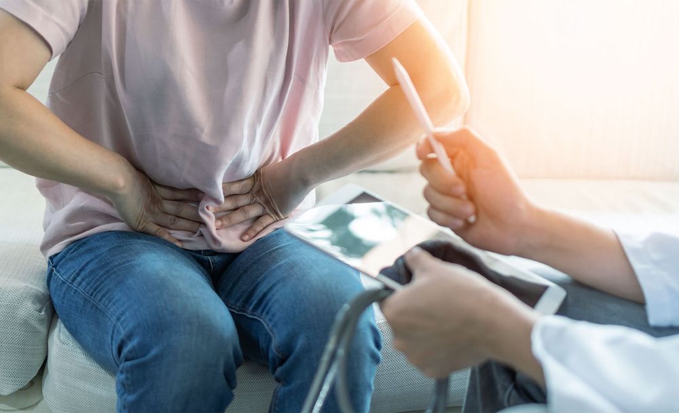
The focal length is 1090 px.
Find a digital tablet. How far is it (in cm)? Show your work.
Position in the image: (395, 236)
Edges: (291, 219), (564, 293)
Size in pixels = sqrt((564 - 291)^2 + (293 - 219)^2) = 283 px
True size: about 25.6 cm
Depth = focal length * true size / size in pixels = 1090 * 25.6 / 283 = 98.6 cm
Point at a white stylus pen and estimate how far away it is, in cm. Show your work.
Position in the image: (424, 118)
Edges: (394, 57), (474, 221)
Size in pixels = sqrt((474 - 394)^2 + (221 - 57)^2) = 182 px
True size: about 15.6 cm
Depth = focal length * true size / size in pixels = 1090 * 15.6 / 182 = 93.4 cm
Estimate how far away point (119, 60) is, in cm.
108.6
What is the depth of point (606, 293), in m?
0.94
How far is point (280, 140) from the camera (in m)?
1.21
